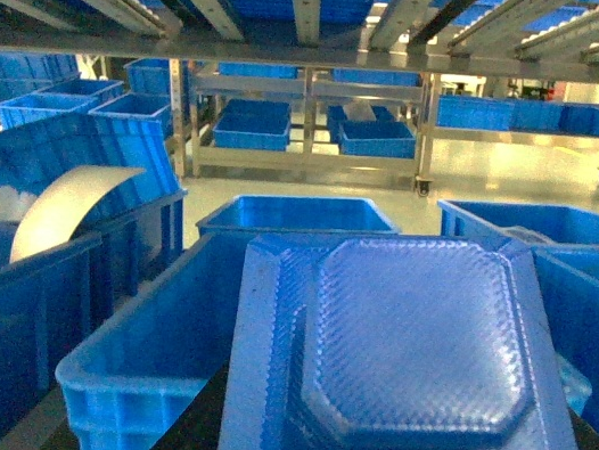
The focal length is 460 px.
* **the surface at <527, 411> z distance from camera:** 5.8cm
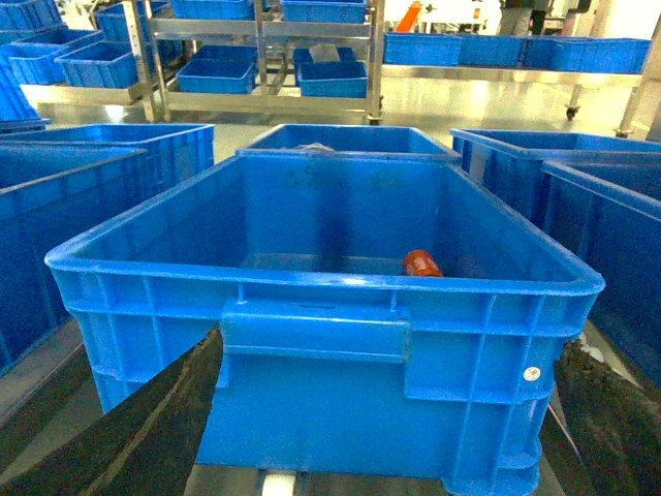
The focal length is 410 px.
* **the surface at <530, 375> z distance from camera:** 24.8cm
